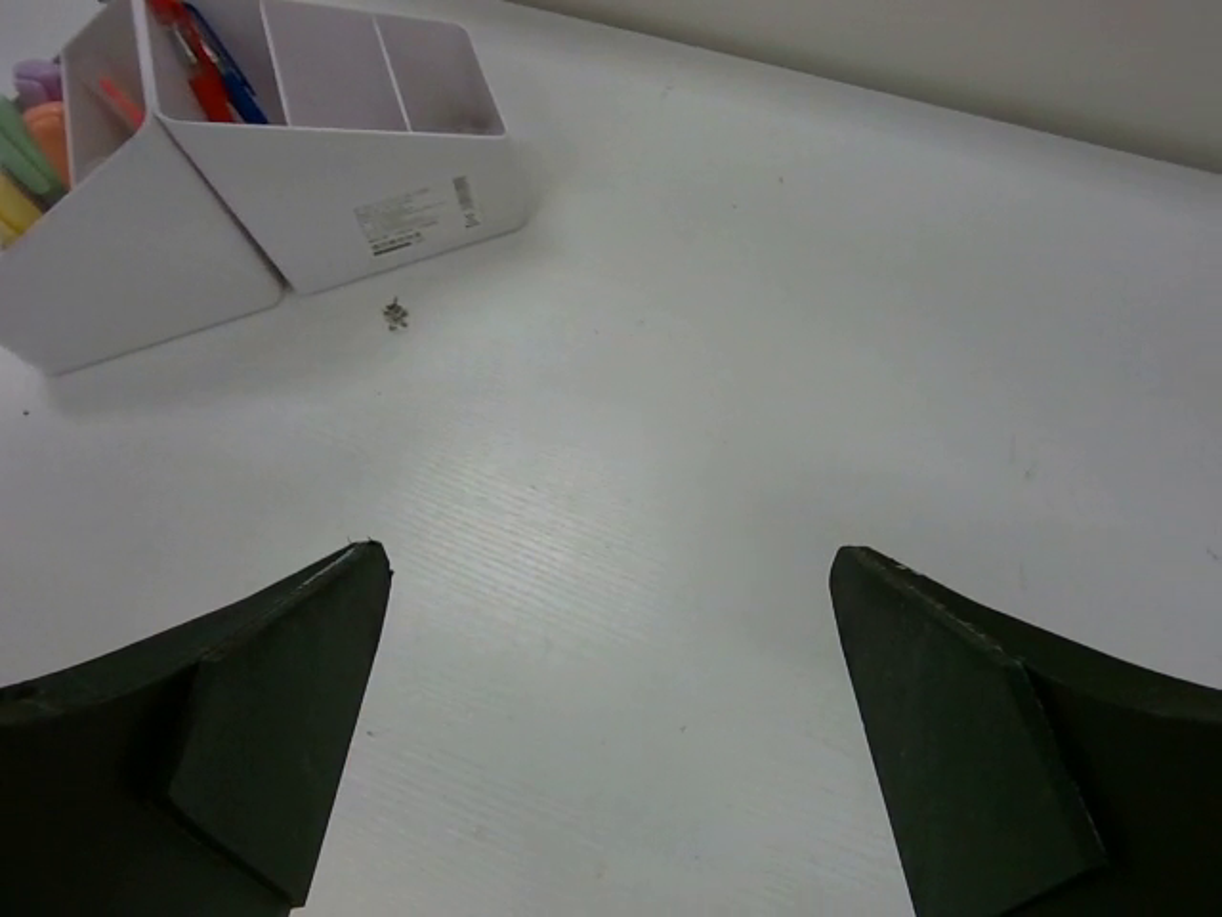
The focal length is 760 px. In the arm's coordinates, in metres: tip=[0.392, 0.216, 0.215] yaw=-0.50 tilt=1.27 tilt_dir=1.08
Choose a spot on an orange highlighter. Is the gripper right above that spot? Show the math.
Orange highlighter: at (44, 119)
Going straight down, the gripper lands at: (629, 690)
Error right in the picture ≈ -0.269 m
Error up in the picture ≈ 0.244 m
Picture right, in the arm's axes = (cos(yaw), sin(yaw)) = (cos(-0.50), sin(-0.50)) = (0.878, -0.479)
Picture up, in the arm's axes = (-sin(yaw), cos(yaw)) = (0.479, 0.878)
Move = error right × picture right + error up × picture up = -0.269 × (0.878, -0.479) + 0.244 × (0.479, 0.878) = (-0.119, 0.343) m
Target = tip + move = (0.392, 0.216) + (-0.119, 0.343) = (0.273, 0.559) m
Length of the move = √((-0.119)² + 0.343²) = 0.363 m
Lined up (within 0.02 m)? 0.363 ≥ 0.02, so no
